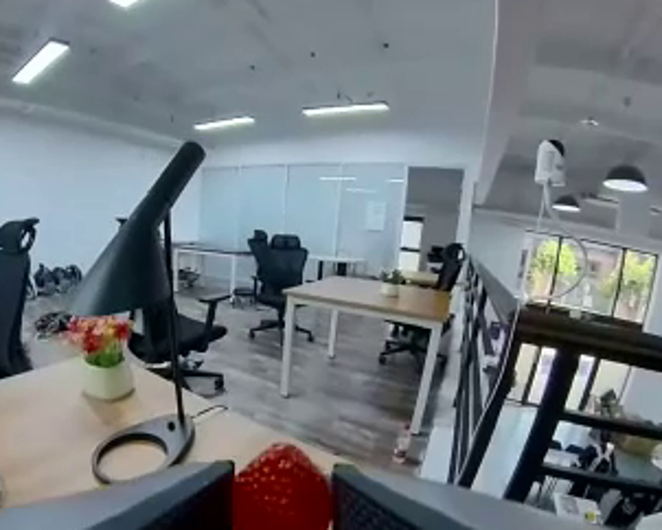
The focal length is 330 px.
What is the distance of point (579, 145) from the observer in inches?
209.90

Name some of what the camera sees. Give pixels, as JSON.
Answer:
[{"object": "strawberry", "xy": [281, 498]}]

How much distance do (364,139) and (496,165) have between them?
242.7 cm

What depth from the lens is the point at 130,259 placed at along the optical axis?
1.311 ft

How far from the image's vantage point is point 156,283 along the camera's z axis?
1.347 feet

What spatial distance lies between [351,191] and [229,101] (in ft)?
9.95

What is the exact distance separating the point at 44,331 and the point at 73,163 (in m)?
3.23

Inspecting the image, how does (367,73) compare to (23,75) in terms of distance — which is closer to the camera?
(23,75)

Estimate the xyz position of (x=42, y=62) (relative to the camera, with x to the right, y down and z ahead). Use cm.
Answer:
(-284.4, -222.1, 242.8)

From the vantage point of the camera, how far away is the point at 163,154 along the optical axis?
615.0 centimetres

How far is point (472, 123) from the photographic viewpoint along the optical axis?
195.79 inches

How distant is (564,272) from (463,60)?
181.25 inches

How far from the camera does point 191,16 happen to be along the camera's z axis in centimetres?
342.4

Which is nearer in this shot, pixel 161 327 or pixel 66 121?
pixel 161 327

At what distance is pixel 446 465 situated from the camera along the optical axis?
1.44 metres

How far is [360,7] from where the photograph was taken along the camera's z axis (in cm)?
339.5

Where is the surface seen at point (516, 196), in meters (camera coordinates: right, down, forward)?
(4.010, -1.547, 6.852)

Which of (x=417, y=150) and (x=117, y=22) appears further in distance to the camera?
(x=417, y=150)
